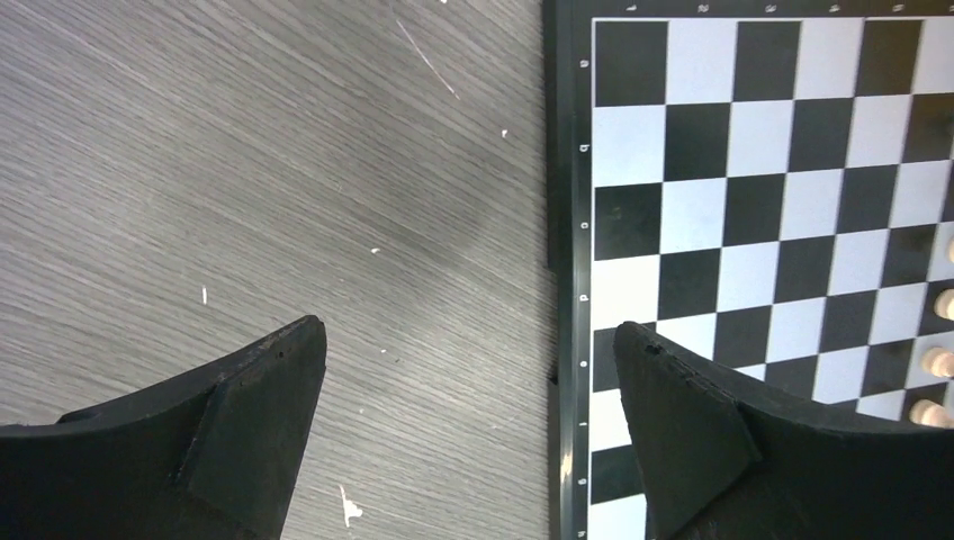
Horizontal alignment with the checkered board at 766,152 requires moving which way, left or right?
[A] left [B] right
B
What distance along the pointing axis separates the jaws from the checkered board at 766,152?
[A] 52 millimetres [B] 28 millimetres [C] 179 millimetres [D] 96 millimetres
D
